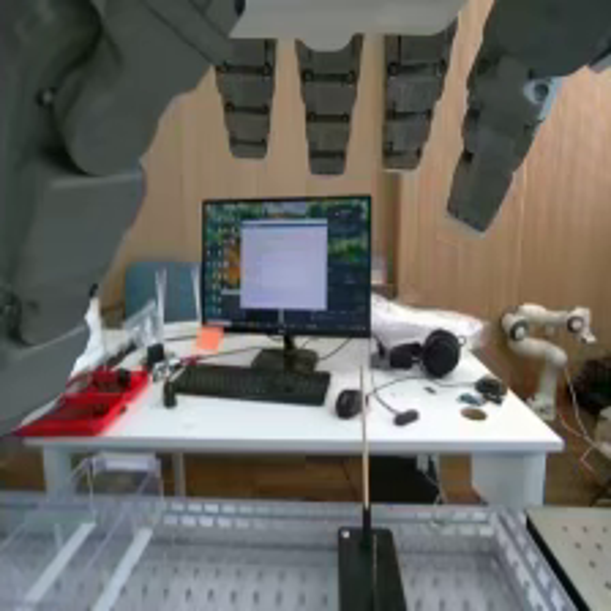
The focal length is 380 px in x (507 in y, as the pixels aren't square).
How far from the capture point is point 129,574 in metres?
0.428

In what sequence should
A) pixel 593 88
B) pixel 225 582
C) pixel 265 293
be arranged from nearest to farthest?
pixel 225 582 < pixel 265 293 < pixel 593 88

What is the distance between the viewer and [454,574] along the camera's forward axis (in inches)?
16.64

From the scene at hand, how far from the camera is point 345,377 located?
110.8 centimetres

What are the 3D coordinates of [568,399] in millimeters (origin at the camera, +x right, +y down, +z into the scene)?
(1993, 553, 2848)

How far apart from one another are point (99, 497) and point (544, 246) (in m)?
2.988

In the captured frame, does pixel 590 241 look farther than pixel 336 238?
Yes

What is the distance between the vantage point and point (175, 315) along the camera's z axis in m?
2.644

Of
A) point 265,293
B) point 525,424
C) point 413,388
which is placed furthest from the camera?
point 265,293

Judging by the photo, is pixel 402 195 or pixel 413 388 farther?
pixel 402 195

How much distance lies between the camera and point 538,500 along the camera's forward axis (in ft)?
2.721

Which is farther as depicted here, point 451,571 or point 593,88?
point 593,88

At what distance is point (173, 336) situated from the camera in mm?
1457

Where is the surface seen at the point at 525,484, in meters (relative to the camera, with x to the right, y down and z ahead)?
(0.477, 0.300, 0.820)

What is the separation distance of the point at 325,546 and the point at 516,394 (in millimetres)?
2817

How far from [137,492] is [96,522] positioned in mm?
76

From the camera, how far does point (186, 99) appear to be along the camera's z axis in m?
2.728

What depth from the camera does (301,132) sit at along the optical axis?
2.750m

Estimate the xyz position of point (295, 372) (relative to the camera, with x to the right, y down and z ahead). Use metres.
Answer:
(-0.040, 0.150, 1.098)

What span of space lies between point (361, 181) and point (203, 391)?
2.087 m

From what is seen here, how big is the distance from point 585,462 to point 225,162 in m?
2.771

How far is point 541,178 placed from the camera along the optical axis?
2610 mm

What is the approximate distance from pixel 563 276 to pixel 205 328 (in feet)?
8.778
